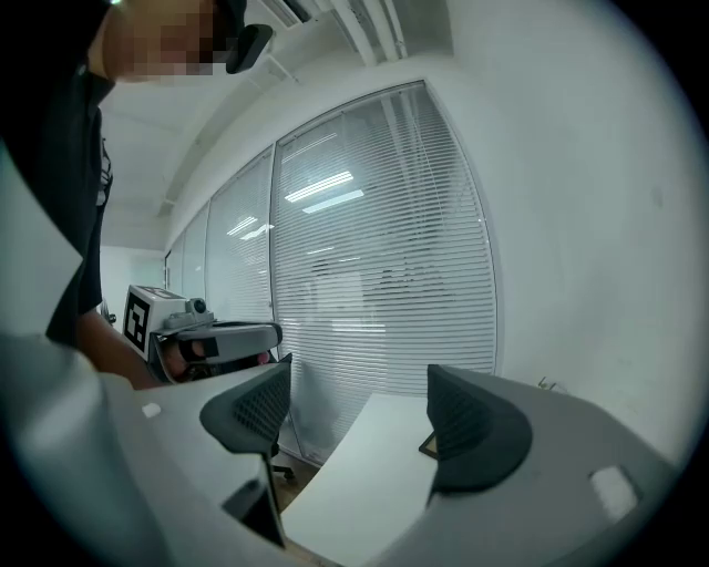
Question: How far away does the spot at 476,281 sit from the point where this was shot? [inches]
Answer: 23.0 inches

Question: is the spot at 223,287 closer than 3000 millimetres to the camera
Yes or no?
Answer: yes

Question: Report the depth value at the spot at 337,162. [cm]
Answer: 83.1 centimetres

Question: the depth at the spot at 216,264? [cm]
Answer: 131.0 centimetres

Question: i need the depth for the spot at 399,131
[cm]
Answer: 70.3 centimetres

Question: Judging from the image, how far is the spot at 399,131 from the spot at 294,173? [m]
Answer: 0.693 metres

